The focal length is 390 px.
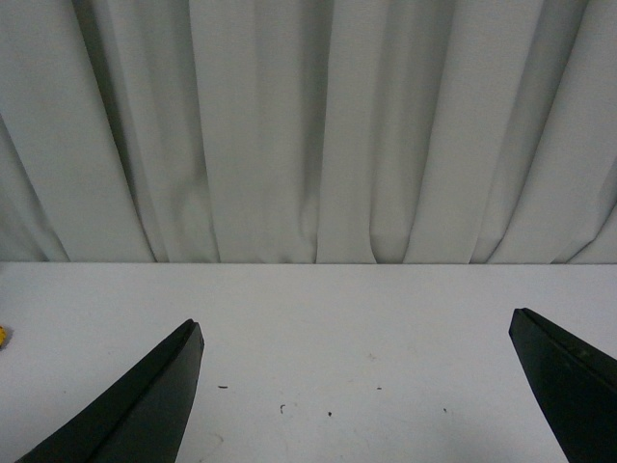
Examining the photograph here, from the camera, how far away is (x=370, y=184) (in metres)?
0.47

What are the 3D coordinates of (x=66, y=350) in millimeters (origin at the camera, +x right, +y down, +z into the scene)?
(-280, 132, 438)

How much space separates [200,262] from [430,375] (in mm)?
360

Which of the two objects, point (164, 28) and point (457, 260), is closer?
point (164, 28)

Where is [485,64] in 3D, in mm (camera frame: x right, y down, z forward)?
(181, -177, 391)

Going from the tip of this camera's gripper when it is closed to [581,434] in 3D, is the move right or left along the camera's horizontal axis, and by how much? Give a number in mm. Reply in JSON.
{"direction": "right", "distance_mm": 46}

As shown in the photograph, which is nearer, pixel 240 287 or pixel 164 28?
pixel 164 28

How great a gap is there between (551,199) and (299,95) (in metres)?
0.35

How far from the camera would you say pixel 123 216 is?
530mm

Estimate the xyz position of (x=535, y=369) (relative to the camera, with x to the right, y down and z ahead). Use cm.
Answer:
(5.3, 3.1, 8.8)

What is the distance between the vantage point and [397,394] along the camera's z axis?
382mm

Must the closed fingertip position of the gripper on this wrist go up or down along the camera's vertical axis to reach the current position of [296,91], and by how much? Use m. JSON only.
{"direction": "up", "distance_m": 0.183}

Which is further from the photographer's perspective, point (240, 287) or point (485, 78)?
point (240, 287)

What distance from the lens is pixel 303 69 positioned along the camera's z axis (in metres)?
0.42

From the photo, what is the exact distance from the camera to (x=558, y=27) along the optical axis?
1.317ft

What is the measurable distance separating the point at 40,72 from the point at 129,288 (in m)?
0.28

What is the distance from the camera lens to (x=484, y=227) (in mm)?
534

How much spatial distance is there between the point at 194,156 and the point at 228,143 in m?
0.07

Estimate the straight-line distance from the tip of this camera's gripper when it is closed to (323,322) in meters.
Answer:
0.38

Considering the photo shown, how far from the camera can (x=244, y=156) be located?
18.11 inches

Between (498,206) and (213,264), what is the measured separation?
0.41 meters

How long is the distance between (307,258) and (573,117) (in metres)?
0.37

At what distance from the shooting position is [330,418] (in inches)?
14.17

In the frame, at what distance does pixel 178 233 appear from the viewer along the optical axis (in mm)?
551

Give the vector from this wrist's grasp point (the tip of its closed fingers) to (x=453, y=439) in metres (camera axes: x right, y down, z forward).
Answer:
(0.122, 0.159, 0.240)
